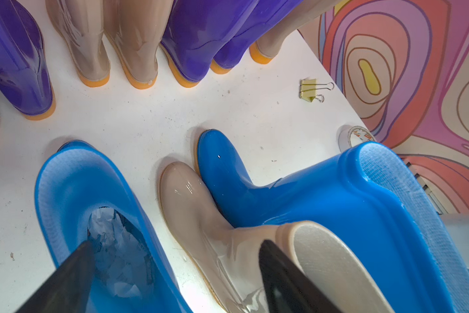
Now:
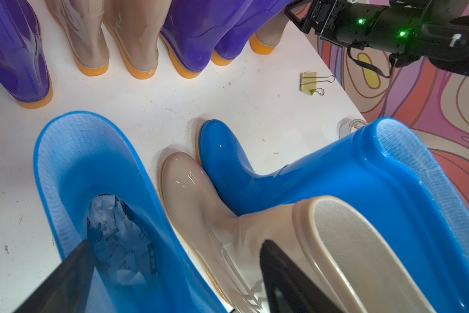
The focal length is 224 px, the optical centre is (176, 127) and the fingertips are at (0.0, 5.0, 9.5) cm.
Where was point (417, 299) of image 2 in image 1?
out of view
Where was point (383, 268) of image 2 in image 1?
[362, 288]
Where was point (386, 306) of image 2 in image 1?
out of view
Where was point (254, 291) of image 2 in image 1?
[246, 303]
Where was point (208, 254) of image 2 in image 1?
[205, 263]
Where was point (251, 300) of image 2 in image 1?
[244, 309]
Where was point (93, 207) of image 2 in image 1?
[93, 219]
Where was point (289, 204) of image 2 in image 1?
[276, 223]
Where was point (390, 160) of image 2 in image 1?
[371, 184]
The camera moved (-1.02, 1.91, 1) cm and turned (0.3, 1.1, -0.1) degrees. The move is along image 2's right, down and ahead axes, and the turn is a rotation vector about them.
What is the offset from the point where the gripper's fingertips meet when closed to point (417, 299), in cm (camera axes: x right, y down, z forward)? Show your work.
Same point in image 1: out of view, so can't triangulate
Depth ~ 13.3 cm
Right of the camera ~ 14.3 cm
Down from the camera ~ 9.6 cm
Offset = (right, down, depth) - fingertips = (14.3, 9.6, 13.3) - (0.0, 5.0, 9.5) = (14.3, 4.6, 3.8) cm
Between the fingers? no
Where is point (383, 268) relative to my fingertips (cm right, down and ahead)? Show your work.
Same point in image 1: (362, 288)
Lens distortion: small
Without the rotation = (362, 288) rotated by (-0.3, -1.1, 0.1) degrees = (355, 288)
Parallax in x = 355 - 383 = -28 px
Pixels from centre = 355 - 176 = 179 px
Depth = (focal length * move right - pixels from centre * move ahead) / parallax = (224 * (-1.02) - 179 * 1) / (-28) = (-228.48 - 179) / (-28) = -407.48 / (-28) = 14.6 cm
Right of the camera ~ 13.6 cm
Down from the camera ~ 8.6 cm
Offset = (right, down, depth) - fingertips = (13.6, 8.6, 14.6) - (0.0, 5.0, 9.5) = (13.6, 3.6, 5.1) cm
Between the fingers? no
